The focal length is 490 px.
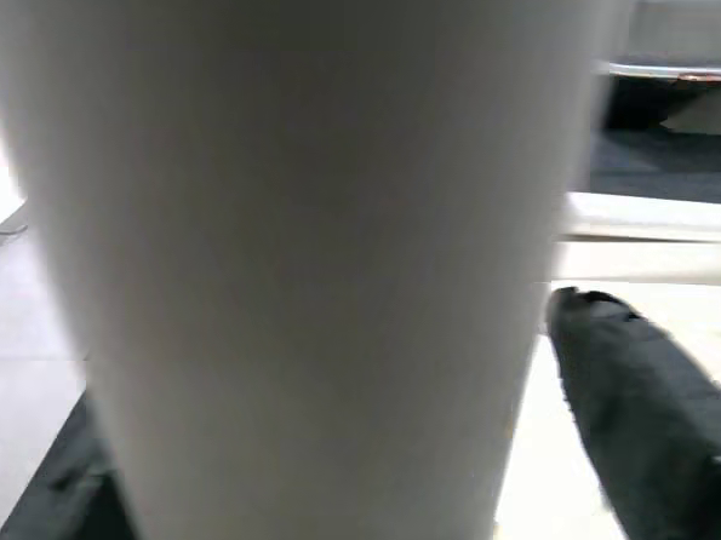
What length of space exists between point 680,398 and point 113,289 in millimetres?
71

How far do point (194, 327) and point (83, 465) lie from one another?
1.04 inches

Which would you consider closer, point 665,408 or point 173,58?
point 173,58

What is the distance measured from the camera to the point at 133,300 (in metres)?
0.05

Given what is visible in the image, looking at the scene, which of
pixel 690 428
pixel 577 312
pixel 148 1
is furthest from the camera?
pixel 577 312

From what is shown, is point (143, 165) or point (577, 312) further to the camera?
point (577, 312)

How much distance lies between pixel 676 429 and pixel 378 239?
0.05 metres

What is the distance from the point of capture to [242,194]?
4.5 centimetres

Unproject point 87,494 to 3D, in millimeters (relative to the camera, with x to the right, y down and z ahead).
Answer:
(-32, 27, 58)

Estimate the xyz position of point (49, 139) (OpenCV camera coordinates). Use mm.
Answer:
(-31, -13, 48)

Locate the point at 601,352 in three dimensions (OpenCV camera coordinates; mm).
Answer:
(37, 13, 76)

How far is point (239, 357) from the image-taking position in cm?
5.3

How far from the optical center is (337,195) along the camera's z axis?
44 millimetres

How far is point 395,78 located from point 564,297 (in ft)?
0.21

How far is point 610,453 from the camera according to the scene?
0.238 ft

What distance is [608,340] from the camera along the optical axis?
7.7cm

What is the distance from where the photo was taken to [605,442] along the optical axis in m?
0.07

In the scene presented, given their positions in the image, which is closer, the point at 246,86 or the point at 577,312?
the point at 246,86

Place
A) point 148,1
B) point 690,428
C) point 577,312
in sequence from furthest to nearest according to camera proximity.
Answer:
point 577,312
point 690,428
point 148,1

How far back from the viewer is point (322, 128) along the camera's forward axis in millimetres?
42

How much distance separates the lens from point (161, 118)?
0.140ft
